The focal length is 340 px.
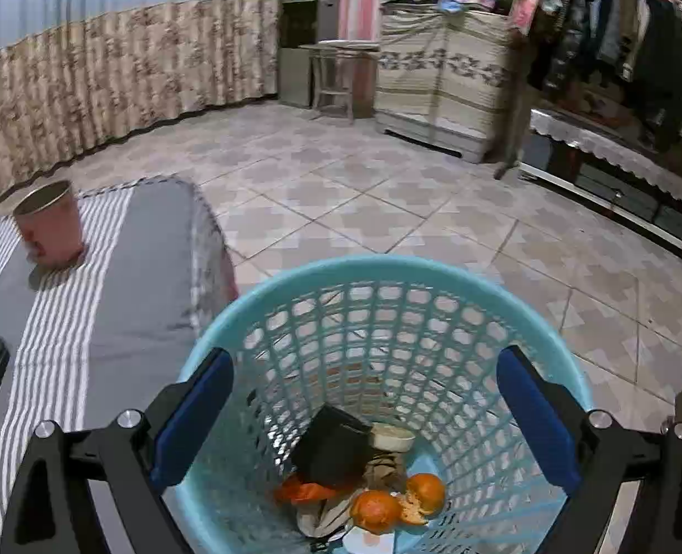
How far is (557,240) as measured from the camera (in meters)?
1.203

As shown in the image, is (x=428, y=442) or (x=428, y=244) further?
(x=428, y=244)

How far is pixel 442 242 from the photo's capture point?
115.7 centimetres

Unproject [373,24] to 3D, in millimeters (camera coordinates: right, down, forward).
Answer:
(216, -1897, 2057)

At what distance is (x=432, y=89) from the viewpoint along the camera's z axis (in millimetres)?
1639

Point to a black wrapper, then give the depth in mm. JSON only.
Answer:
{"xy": [332, 447], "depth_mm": 299}

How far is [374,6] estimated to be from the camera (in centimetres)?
195.4

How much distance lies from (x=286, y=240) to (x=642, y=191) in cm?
176.2

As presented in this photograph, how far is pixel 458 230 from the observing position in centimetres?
121.6

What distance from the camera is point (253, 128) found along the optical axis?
6.810 ft

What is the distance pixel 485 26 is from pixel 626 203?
3.888 ft

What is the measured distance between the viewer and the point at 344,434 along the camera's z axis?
304 millimetres

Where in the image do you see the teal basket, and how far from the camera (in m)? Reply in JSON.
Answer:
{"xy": [274, 303], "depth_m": 0.233}

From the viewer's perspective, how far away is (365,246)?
1.122 meters

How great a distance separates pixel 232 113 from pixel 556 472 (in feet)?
9.259

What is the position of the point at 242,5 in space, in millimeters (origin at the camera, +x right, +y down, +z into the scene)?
(-829, -2093, 1968)

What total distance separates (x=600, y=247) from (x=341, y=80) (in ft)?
6.889

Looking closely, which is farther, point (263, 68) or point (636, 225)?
point (263, 68)

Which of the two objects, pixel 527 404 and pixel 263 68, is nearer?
pixel 527 404
